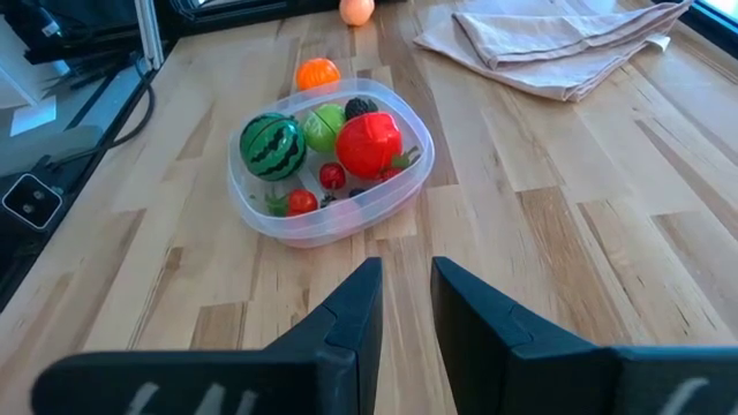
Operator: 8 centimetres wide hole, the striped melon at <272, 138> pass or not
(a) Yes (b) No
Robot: (a) Yes
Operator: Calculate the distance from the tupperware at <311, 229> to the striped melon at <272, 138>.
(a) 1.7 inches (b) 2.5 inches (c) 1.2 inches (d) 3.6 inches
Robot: (d) 3.6 inches
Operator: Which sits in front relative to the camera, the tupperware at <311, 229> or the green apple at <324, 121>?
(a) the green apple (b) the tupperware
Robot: (b) the tupperware
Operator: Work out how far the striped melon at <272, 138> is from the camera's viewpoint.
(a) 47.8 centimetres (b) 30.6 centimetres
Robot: (b) 30.6 centimetres
